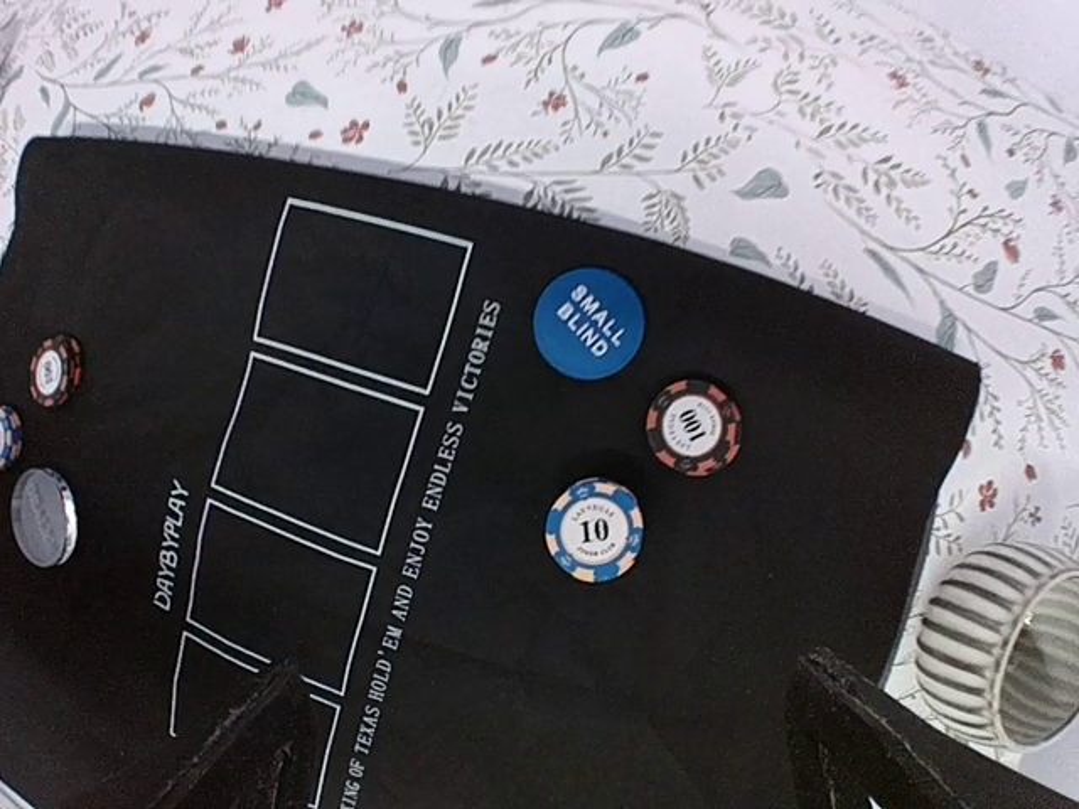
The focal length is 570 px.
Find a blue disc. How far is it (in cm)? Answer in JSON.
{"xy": [590, 312], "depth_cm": 24.7}
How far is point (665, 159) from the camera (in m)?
0.268
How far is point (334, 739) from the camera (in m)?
0.239
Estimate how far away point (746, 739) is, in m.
0.235
